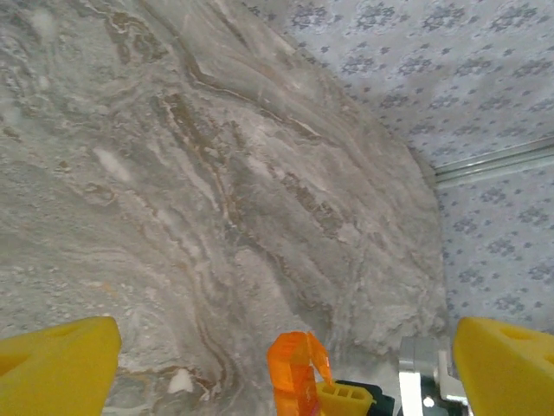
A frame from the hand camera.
1. Work out how far the spot at (186,31) is from the camera's viewpoint. Reply in plain English.
The camera is separated from the spot at (186,31) by 0.338 metres.
2. Compute the norm of the vector from the spot at (260,80) to the spot at (198,189). Reply in plain English.
Measured in 3D, the distance from the spot at (260,80) to the spot at (198,189) is 0.171 metres.
3. What is the depth value of the spot at (260,80)? Reply in plain English.
The spot at (260,80) sits 0.405 metres from the camera.
4. What's the z-distance of the spot at (147,305) from the camera? Reply in plain English.
Along the camera's viewing axis, the spot at (147,305) is 0.261 metres out.
5. What is the depth value of the spot at (99,62)? Reply in plain English.
The camera is separated from the spot at (99,62) by 0.269 metres.
6. Taking depth into account, what's the distance between the spot at (147,305) and the spot at (457,19)? Reply in plain English.
Straight-line distance, the spot at (147,305) to the spot at (457,19): 0.496 metres.
7. the camera and the spot at (457,19) less than 0.2 metres apart?
no
8. I'd like the distance from the camera to the spot at (198,189). Reply in plain English.
Measured from the camera, the spot at (198,189) is 0.314 metres away.
